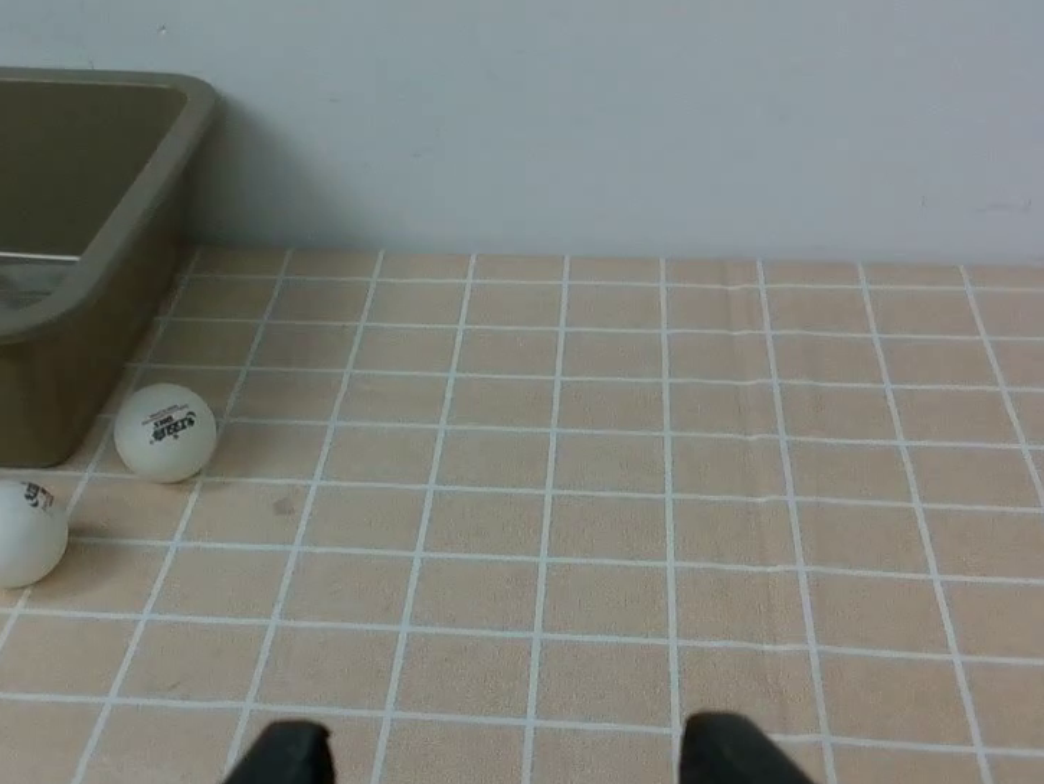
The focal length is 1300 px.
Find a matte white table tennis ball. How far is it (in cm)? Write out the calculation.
Position in the image: (162, 425)
Opposite edges: (114, 433), (216, 433)
Size in pixels = 216 - 114 = 102 px
Real size: about 3.9 cm
Distance = focal length * real size / size in pixels = 1300 * 3.9 / 102 = 49.7 cm
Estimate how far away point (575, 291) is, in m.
0.638
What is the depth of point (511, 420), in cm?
56.1
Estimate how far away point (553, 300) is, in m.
0.634
